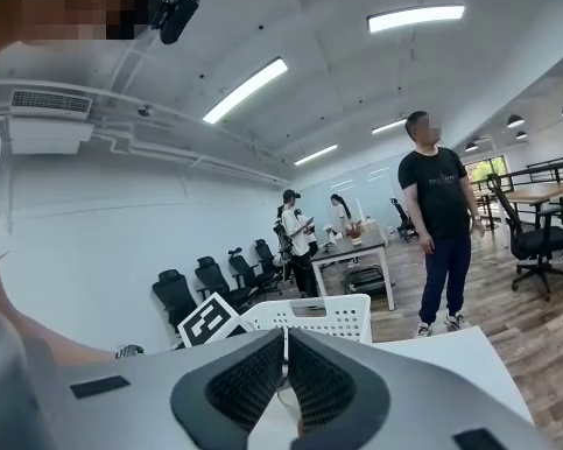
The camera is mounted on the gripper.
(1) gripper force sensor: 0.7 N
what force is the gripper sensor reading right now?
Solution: the gripper force sensor reads 0.7 N.
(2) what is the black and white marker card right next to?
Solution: the white basket
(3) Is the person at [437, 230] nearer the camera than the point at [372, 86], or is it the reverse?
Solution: It's the person at [437, 230].
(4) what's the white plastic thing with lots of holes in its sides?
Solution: a basket
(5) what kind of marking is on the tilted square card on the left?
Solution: it has a blocky black and white marker pattern, kind of like a simple qr code.
